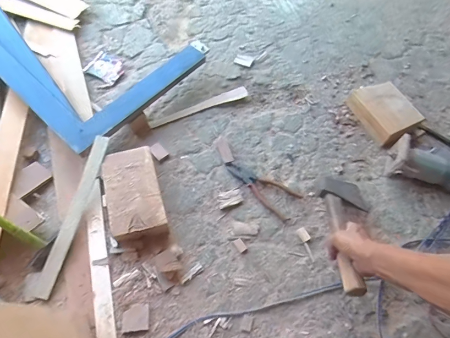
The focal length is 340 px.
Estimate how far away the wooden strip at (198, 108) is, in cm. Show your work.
Edge pixels: (148, 123), (247, 90)
Real span across the line of sight ≈ 29.5 cm
Apparent span = √((247 - 148)² + (123 - 90)²) = 104 px
Distance from the camera = focal length · real span / apparent span = 340 · 29.5 / 104 = 96.4 cm
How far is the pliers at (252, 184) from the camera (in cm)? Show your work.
Edge pixels: (224, 164), (302, 197)
Real span across the line of sight ≈ 21.1 cm
Apparent span = √((302 - 224)² + (197 - 164)²) = 85 px
Distance from the camera = focal length · real span / apparent span = 340 · 21.1 / 85 = 84.4 cm
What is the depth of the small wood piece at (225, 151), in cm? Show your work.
Edge pixels: (219, 137), (230, 162)
Real span across the line of sight ≈ 7.3 cm
Apparent span = √((230 - 219)² + (162 - 137)²) = 27 px
Distance from the camera = focal length · real span / apparent span = 340 · 7.3 / 27 = 91.9 cm
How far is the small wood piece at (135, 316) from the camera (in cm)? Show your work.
Edge pixels: (135, 304), (135, 332)
Real span across the line of sight ≈ 5.7 cm
Apparent span = 332 - 304 = 28 px
Distance from the camera = focal length · real span / apparent span = 340 · 5.7 / 28 = 69.2 cm
